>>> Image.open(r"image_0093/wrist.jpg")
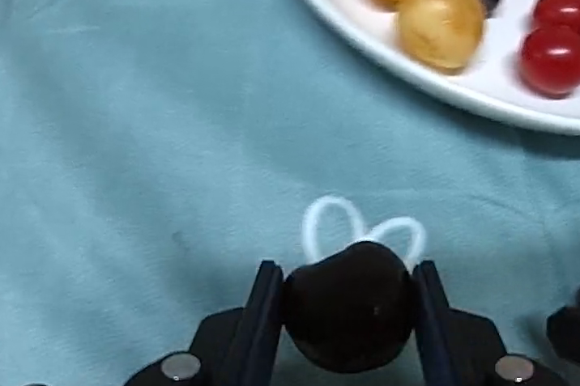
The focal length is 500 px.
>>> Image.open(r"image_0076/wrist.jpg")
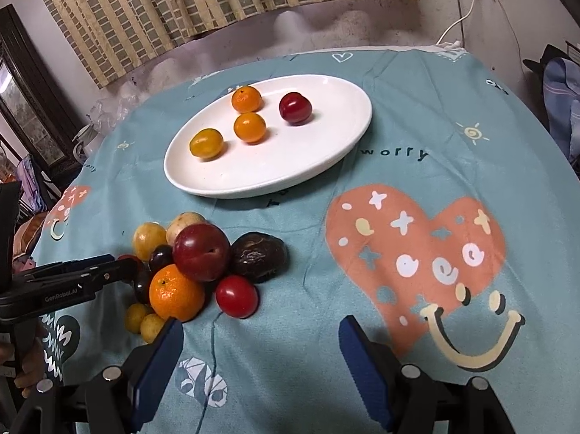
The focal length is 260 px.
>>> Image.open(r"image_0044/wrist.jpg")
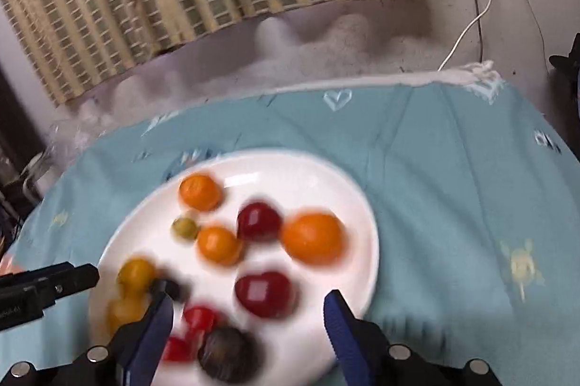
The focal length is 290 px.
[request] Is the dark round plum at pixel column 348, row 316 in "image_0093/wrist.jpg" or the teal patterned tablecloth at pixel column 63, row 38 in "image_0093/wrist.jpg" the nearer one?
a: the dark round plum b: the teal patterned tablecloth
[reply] a
